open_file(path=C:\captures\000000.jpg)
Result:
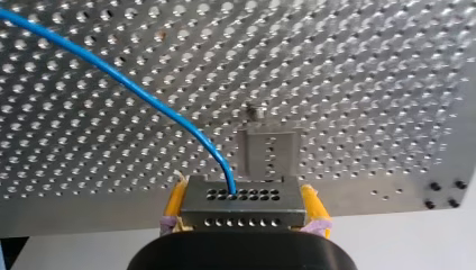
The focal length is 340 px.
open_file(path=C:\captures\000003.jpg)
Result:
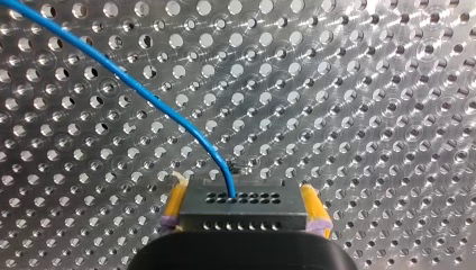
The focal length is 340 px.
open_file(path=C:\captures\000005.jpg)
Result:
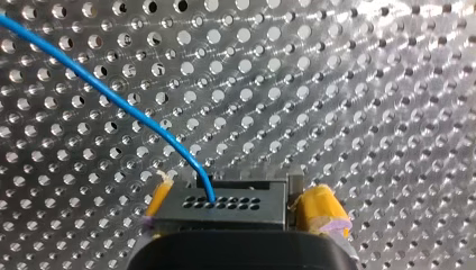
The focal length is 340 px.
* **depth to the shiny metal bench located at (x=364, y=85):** 24 cm
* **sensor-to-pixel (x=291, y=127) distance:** 25 cm
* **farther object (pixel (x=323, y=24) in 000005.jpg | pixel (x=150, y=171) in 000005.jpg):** Pixel (x=150, y=171) in 000005.jpg
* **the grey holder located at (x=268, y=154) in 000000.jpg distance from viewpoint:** 23 cm
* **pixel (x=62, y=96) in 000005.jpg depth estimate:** 24 cm
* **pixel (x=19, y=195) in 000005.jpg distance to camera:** 27 cm
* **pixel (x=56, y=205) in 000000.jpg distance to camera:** 40 cm
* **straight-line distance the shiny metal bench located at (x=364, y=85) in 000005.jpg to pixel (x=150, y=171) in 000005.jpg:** 17 cm
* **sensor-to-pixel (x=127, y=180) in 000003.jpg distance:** 27 cm
